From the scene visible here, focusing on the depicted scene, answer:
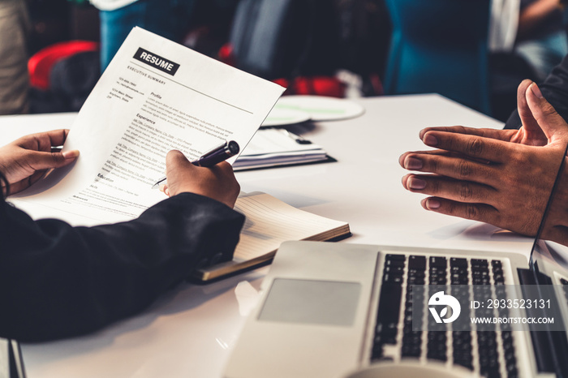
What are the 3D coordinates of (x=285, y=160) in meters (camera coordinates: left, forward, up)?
(0.00, 0.98, 0.05)

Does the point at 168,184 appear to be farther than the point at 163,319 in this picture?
Yes

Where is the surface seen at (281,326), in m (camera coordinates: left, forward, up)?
(0.00, 0.44, -0.11)

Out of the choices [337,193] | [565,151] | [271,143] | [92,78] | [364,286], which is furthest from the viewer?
[92,78]

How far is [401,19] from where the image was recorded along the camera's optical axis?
2082mm

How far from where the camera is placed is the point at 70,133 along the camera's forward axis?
31.9 inches

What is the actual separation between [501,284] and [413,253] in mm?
94

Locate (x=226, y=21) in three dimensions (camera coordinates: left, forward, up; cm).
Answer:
(33, 308, 97)

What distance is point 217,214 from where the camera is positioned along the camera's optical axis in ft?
1.82

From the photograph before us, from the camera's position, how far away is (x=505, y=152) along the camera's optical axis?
69 centimetres

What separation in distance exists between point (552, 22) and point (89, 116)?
269 centimetres

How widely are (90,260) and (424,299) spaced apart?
0.31 metres

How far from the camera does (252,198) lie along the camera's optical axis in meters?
0.77

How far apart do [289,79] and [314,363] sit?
1760mm

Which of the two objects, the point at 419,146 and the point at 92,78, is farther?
the point at 92,78

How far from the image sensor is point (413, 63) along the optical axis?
2117 millimetres

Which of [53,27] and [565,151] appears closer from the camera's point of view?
[565,151]

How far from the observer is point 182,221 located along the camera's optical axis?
563 mm

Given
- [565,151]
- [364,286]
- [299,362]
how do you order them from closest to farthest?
[299,362] → [364,286] → [565,151]

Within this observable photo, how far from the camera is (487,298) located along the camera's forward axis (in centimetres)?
48

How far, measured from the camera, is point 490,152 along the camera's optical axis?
687mm

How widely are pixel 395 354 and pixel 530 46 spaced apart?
2.97 meters

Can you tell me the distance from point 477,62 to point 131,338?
1.91m
